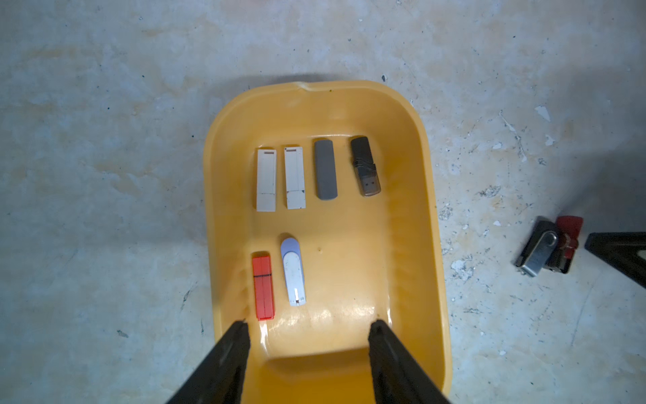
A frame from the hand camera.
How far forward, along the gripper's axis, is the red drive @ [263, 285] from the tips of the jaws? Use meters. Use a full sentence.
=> The red drive @ [263, 285] lies ahead of the gripper tips, along the gripper axis, by 0.095m.
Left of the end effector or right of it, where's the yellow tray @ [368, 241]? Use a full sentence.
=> The yellow tray @ [368, 241] is positioned to the gripper's right.
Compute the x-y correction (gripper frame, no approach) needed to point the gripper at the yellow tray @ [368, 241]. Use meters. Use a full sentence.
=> Aligning the claw with the yellow tray @ [368, 241] in gripper coordinates takes 0.055m to the right and 0.047m down.
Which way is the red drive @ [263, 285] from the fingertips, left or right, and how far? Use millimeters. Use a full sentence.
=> With respect to the gripper tips, the lateral displacement of the red drive @ [263, 285] is 47mm to the left.
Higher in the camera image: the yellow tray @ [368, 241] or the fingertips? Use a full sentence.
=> In the camera image, the yellow tray @ [368, 241] appears higher than the fingertips.
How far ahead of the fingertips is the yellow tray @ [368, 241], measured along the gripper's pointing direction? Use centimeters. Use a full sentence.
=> Only counting the approach direction, the yellow tray @ [368, 241] is forward of the fingertip plane by 12.3cm.
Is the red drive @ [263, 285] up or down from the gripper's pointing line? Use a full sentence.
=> To aim directly at the red drive @ [263, 285], the end effector must shift, in its own frame, down.
